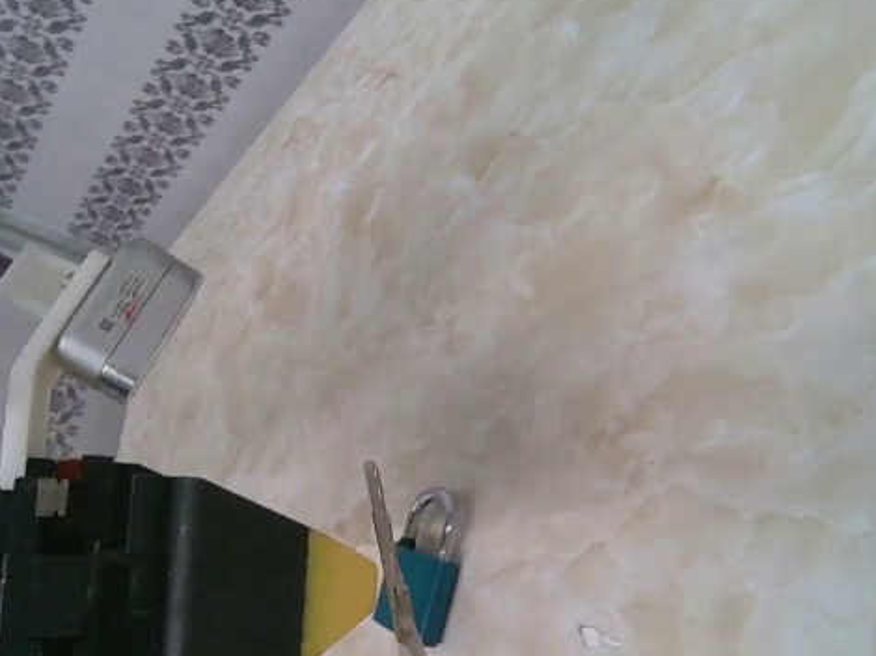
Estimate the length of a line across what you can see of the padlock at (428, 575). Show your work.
Real size ~ 6.7 cm
Endpoints: (428, 491), (428, 645)
Size in pixels = 645 - 491 = 154 px
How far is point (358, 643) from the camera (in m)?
0.342
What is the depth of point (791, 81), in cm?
23.2
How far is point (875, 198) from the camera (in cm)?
20.0
